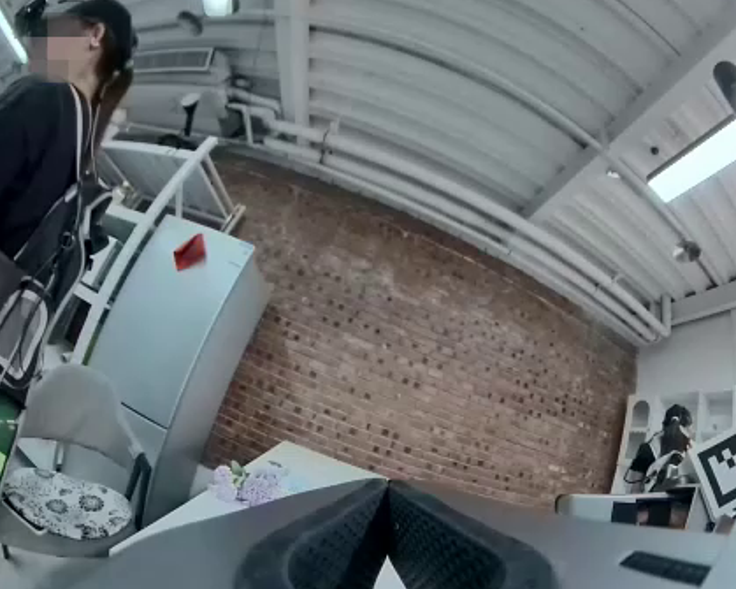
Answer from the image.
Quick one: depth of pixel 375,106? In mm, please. About 1808 millimetres.
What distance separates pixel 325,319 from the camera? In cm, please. I'd estimate 171.1 centimetres.
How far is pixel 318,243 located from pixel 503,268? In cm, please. Best guess: 147.3 centimetres.
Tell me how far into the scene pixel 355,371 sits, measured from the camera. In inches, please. Looks like 63.4 inches.
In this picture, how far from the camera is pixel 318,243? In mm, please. The camera is 1907 millimetres from pixel 318,243.
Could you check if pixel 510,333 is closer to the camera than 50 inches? no
